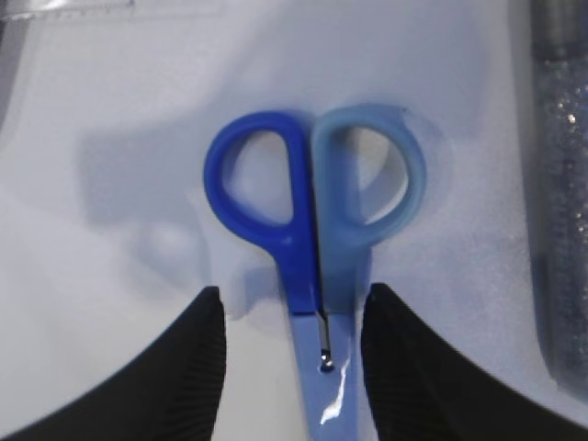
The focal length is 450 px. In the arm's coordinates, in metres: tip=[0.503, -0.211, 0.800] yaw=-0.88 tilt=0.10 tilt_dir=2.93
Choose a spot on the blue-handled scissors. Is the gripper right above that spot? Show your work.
Blue-handled scissors: at (313, 217)
Where the gripper would land: (291, 297)
Error right in the image ~ 0.005 m
Error up in the image ~ 0.023 m
Image right, in the arm's axes = (cos(yaw), sin(yaw)) = (cos(-0.88), sin(-0.88)) = (0.637, -0.771)
Image up, in the arm's axes = (-sin(yaw), cos(yaw)) = (0.771, 0.637)
Move = error right * image right + error up * image up = 0.005 * (0.637, -0.771) + 0.023 * (0.771, 0.637) = (0.021, 0.011) m
Target = tip + move = (0.503, -0.211) + (0.021, 0.011) = (0.524, -0.200) m
Length of the move = sqrt(0.021**2 + 0.011**2) = 0.024 m
Lined up (within 0.02 m)? 0.024 >= 0.02, so no
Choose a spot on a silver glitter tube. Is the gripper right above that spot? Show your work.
Silver glitter tube: at (560, 183)
Where the gripper would land: (291, 297)
Error right in the image ~ 0.060 m
Error up in the image ~ 0.036 m
Image right, in the arm's axes = (cos(yaw), sin(yaw)) = (cos(-0.88), sin(-0.88)) = (0.637, -0.771)
Image up, in the arm's axes = (-sin(yaw), cos(yaw)) = (0.771, 0.637)
Move = error right * image right + error up * image up = 0.060 * (0.637, -0.771) + 0.036 * (0.771, 0.637) = (0.066, -0.023) m
Target = tip + move = (0.503, -0.211) + (0.066, -0.023) = (0.569, -0.234) m
Length of the move = sqrt(0.066**2 + (-0.023)**2) = 0.070 m
Lined up (within 0.02 m)? 0.070 >= 0.02, so no
